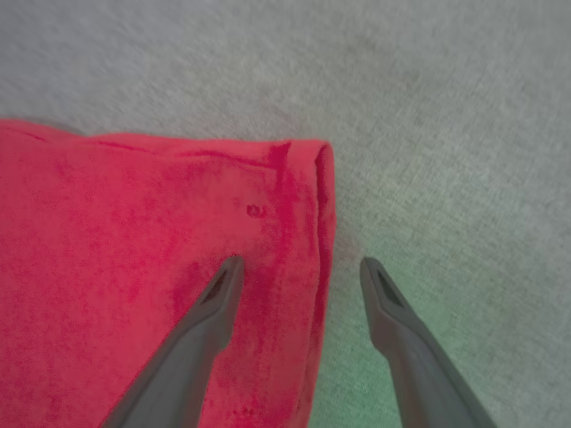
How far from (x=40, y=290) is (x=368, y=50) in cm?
16.0

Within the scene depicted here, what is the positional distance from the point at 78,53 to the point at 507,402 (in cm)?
22.5

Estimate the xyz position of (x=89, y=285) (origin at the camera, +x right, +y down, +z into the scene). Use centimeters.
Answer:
(-7.1, 2.6, 10.7)

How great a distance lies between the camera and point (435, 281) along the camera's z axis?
11.6 cm

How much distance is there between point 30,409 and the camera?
0.102m

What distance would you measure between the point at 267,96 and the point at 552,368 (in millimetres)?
167

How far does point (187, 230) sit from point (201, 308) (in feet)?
0.125

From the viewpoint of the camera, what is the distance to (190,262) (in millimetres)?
109

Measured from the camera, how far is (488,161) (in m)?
0.122

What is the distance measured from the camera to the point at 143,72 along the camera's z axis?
4.57 inches

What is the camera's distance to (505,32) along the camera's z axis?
0.433 ft

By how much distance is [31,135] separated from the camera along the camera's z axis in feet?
0.353

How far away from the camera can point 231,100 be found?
0.117m

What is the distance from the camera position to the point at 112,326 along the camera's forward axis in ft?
0.349

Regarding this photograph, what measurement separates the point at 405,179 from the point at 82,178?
125 millimetres

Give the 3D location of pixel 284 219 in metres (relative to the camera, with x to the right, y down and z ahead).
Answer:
(-0.001, 0.002, 0.108)

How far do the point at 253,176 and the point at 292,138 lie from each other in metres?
0.023

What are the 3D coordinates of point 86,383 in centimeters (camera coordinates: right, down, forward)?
(-7.1, 6.1, 10.4)
